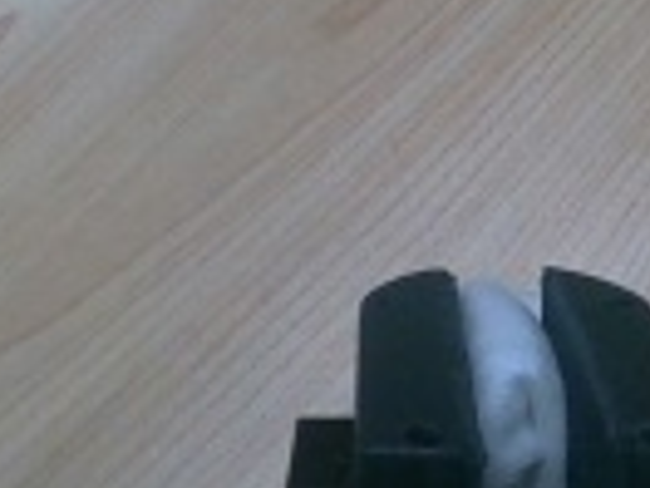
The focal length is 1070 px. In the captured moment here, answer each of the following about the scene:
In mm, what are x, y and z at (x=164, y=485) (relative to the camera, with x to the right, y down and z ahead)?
(-25, 38, 168)

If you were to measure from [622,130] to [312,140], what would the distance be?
57 millimetres

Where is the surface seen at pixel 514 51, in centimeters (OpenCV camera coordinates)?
(3.7, -3.7, 20.7)

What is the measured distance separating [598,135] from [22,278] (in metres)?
0.106

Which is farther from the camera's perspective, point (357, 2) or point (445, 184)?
point (357, 2)

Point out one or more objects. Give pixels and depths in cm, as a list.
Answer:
- white cloth (519, 426): 9.5 cm

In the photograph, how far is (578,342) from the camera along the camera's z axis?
94 mm

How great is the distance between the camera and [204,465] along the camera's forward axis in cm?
17.0

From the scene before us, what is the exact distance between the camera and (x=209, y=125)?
0.203 m

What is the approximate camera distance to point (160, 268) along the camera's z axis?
0.188m

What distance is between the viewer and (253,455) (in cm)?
17.0

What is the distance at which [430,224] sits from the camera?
18.9cm

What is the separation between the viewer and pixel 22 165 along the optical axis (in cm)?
20.1

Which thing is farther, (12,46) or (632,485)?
(12,46)

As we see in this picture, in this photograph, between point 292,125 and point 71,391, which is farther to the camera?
point 292,125

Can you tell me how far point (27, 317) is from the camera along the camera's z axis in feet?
0.607

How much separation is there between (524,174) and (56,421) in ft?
0.300

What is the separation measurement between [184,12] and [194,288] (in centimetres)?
6.3
